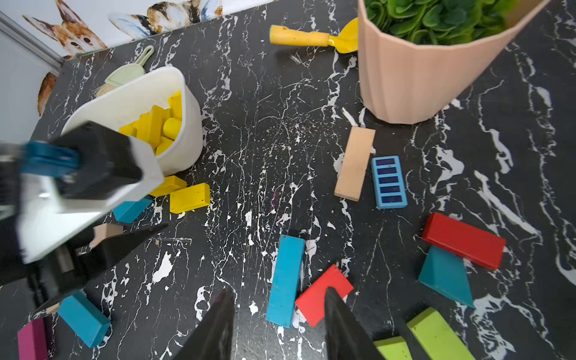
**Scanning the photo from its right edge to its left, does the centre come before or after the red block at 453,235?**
after

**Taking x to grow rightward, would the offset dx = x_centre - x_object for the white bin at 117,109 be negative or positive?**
positive

